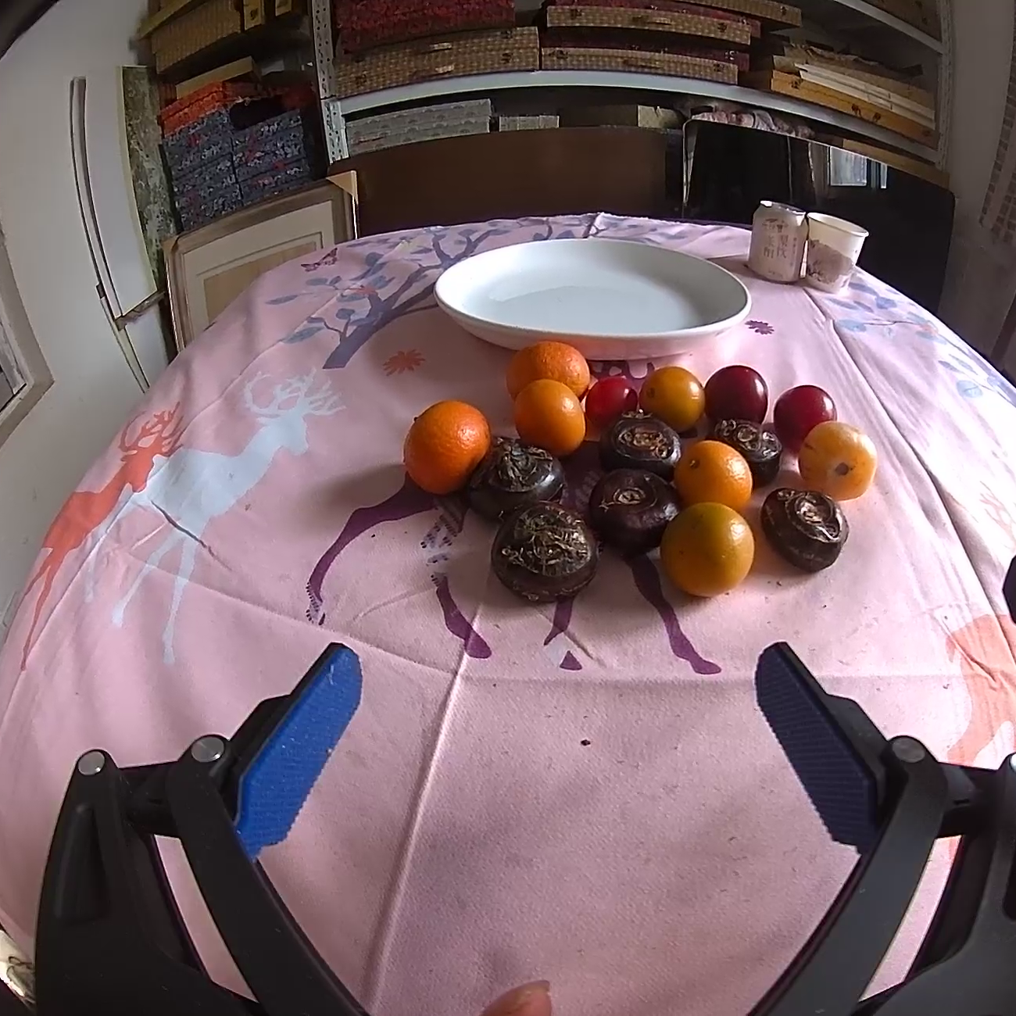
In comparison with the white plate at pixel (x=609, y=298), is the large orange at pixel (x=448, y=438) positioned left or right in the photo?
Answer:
left
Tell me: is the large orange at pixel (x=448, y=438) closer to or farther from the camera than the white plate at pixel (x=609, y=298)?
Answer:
closer
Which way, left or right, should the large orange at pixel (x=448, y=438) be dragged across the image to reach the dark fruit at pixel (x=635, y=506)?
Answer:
right
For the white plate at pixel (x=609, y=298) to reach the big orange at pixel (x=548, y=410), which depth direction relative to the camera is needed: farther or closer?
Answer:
closer
